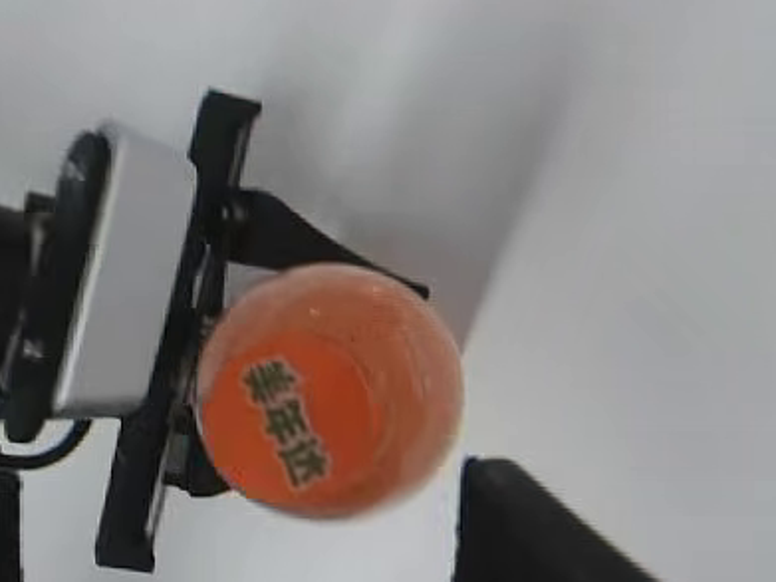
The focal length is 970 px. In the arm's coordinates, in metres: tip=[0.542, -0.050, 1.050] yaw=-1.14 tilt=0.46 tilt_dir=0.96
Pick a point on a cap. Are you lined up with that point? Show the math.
Cap: at (308, 404)
Spot straight below the gripper: (294, 481)
Gap right in the picture ≈ 0.002 m
Gap up in the picture ≈ 0.012 m
Picture right, in the arm's axes = (cos(yaw), sin(yaw)) = (cos(-1.14), sin(-1.14)) = (0.418, -0.909)
Picture up, in the arm's axes = (-sin(yaw), cos(yaw)) = (0.909, 0.418)
Move = gap right · picture right + gap up · picture up = 0.002 · (0.418, -0.909) + 0.012 · (0.909, 0.418) = (0.012, 0.003) m
Goal = tip + move = (0.542, -0.050) + (0.012, 0.003) = (0.554, -0.047) m
Length of the move = √(0.012² + 0.003²) = 0.012 m
Lined up (within 0.02 m)? 0.012 < 0.02, so yes
